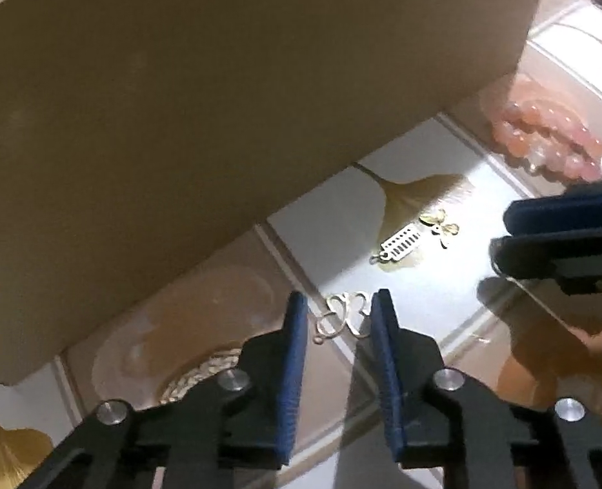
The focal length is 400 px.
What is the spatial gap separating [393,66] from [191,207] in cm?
8.0

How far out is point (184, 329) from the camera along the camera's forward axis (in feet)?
0.437

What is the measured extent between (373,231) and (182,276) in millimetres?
72

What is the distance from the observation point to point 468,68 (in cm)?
15.1

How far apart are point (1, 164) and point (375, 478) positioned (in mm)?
128

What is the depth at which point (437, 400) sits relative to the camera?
74 millimetres

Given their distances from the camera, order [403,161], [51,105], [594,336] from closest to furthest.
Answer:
[51,105]
[594,336]
[403,161]

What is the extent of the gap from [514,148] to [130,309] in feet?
0.562

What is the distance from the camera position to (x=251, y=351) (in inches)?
3.82

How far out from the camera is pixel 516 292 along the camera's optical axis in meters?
0.126

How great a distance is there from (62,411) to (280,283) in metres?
0.099

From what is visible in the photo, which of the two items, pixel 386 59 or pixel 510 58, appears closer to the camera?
pixel 386 59

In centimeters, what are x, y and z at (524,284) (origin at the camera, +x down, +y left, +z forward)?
(1.6, -8.0, 12.7)

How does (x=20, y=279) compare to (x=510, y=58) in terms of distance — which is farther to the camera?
(x=510, y=58)

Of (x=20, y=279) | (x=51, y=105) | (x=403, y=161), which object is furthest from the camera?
(x=403, y=161)

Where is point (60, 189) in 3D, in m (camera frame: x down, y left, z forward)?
(-0.012, 0.057, 0.081)

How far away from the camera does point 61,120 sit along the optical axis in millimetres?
68

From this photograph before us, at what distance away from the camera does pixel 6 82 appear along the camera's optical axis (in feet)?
0.176

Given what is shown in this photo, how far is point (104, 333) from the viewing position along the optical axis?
0.134 meters

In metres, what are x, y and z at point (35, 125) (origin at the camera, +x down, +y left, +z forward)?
(-0.022, 0.055, 0.065)

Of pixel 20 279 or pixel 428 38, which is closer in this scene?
pixel 20 279

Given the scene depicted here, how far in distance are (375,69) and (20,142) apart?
0.104 m

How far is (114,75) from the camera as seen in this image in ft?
0.224
